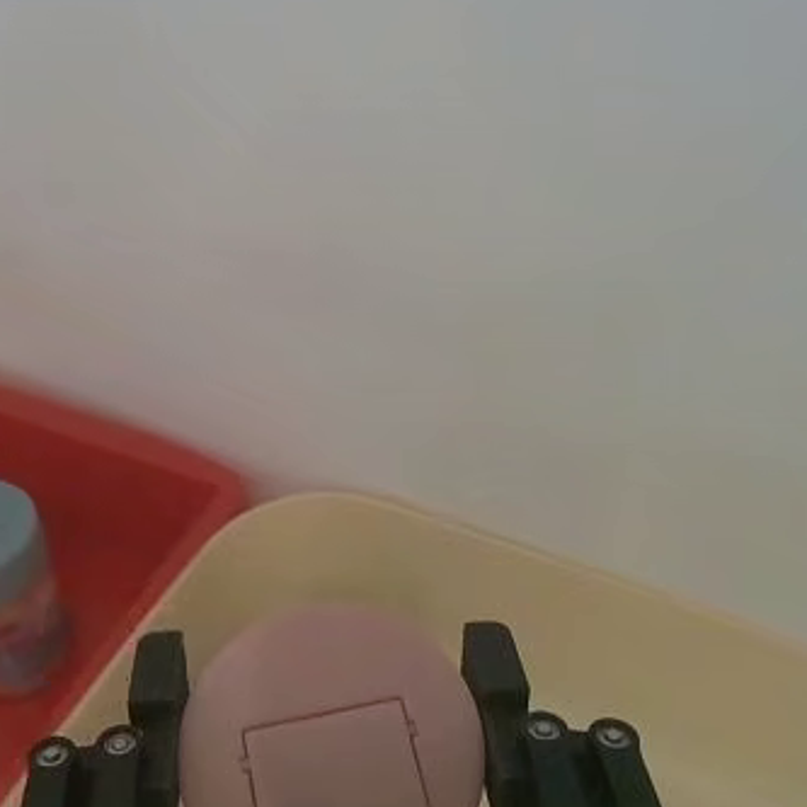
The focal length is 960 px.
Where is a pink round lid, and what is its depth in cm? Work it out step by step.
Location: (328, 728)
Edges: (184, 743), (479, 726)
Size in pixels = √((479 − 184)² + (743 − 726)²) = 295 px
True size ≈ 4.4 cm
Distance from the camera = focal length × true size ÷ size in pixels = 960 × 4.4 ÷ 295 = 14.3 cm
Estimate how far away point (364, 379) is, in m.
0.35
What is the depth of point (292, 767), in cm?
13.8
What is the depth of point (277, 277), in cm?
33.7
